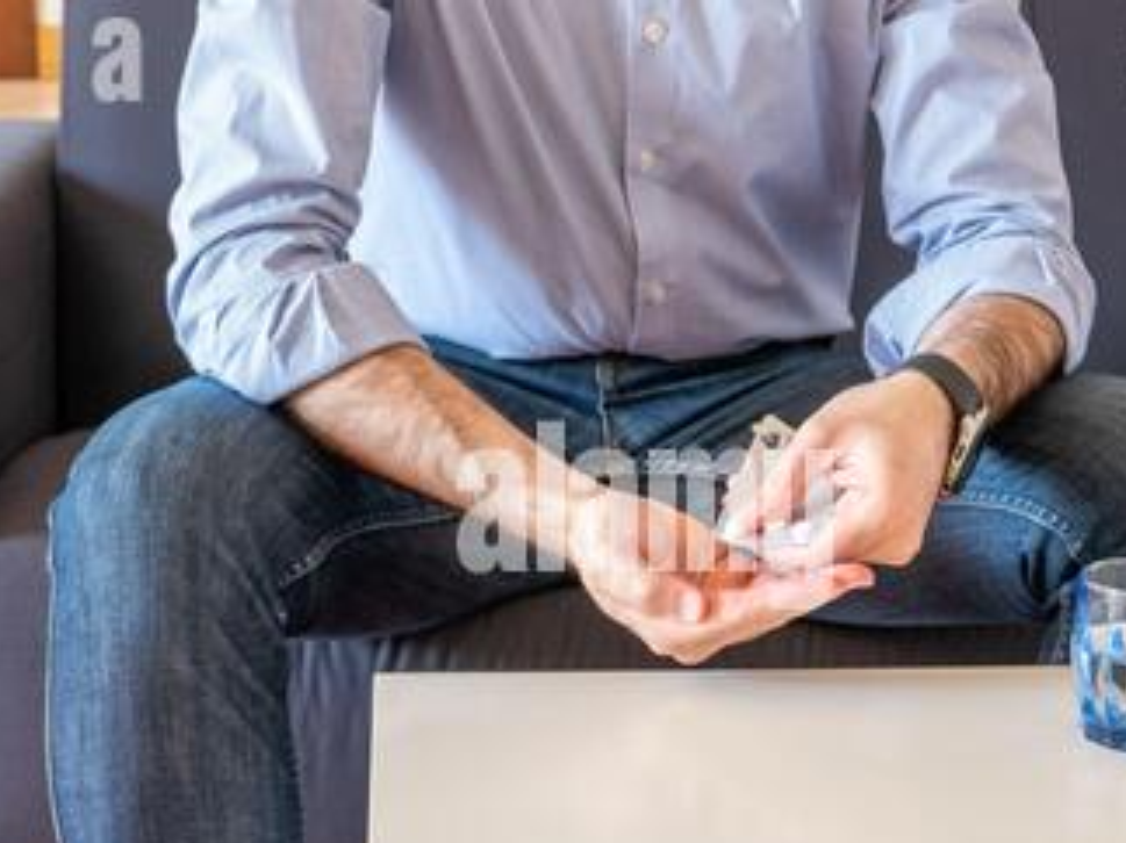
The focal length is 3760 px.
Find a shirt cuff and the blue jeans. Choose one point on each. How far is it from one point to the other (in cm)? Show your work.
Shirt cuff: pixel (298, 332), depth ~ 227.7 cm
Blue jeans: pixel (385, 566), depth ~ 234.6 cm
Offset in the image plane ~ 15.0 cm
Depth offset = 234.6 - 227.7 = 6.9 cm
Total distance = sqrt(offset in the image plane**2 + depth offset**2) = sqrt(15.0**2 + 6.9**2) = 16.5 cm
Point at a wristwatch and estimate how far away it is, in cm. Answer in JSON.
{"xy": [963, 416], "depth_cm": 224.2}
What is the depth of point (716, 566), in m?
2.070
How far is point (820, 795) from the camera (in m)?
1.904
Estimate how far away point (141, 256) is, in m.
2.925
